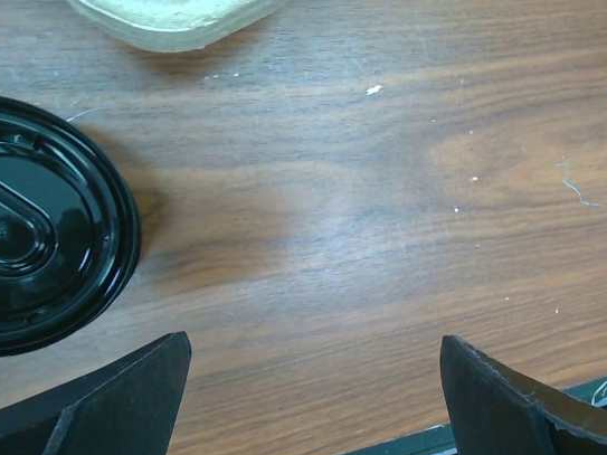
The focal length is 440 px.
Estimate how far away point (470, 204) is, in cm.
27.4
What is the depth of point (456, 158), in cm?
26.3
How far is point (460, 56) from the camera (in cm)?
24.8
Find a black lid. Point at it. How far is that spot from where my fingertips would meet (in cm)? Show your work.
Where the fingertips would meet: at (312, 344), depth ~ 14.8 cm
Black lid: at (28, 224), depth ~ 16.3 cm
Ahead = object depth - fingertip depth = 16.3 - 14.8 = 1.5 cm
Right of the fingertips ~ -10.9 cm
Down from the fingertips ~ -4.3 cm
Distance = sqrt(ahead**2 + right**2 + down**2) = sqrt(1.5**2 + (-10.9)**2 + (-4.3)**2) = 11.8 cm
